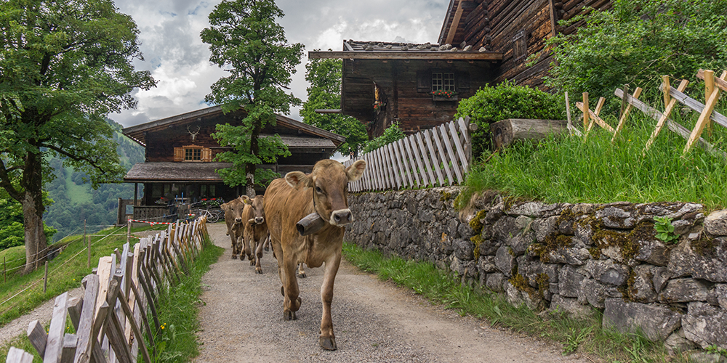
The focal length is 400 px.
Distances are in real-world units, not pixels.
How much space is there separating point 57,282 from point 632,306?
1501cm

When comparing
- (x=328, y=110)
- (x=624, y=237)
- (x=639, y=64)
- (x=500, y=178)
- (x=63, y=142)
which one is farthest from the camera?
(x=328, y=110)

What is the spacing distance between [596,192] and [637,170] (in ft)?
1.28

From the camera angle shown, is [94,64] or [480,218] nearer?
[480,218]

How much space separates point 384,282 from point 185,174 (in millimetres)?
19937

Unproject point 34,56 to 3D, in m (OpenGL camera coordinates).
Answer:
(-13.36, 5.06, -16.17)

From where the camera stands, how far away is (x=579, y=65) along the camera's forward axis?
6.30m

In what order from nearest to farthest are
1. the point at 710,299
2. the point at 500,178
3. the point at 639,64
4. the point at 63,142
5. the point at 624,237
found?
the point at 710,299, the point at 624,237, the point at 500,178, the point at 639,64, the point at 63,142

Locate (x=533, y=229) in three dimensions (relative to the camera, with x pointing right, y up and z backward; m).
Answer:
(1.75, -0.49, -4.08)

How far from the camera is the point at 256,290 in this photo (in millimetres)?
6176

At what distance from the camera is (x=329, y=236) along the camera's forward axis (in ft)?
13.8

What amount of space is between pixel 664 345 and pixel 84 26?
71.9 feet

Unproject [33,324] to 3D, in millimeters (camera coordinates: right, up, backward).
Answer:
(-1164, -506, -1403)

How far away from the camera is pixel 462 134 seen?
230 inches

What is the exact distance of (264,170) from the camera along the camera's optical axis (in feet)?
81.1

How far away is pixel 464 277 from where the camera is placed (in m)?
5.26

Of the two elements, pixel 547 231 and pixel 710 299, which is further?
pixel 547 231

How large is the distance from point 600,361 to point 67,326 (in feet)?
19.3

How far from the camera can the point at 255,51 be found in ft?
73.0

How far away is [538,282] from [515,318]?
44 cm

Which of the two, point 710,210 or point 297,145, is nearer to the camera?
point 710,210

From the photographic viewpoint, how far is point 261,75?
2344 centimetres

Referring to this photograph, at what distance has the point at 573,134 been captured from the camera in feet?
16.4
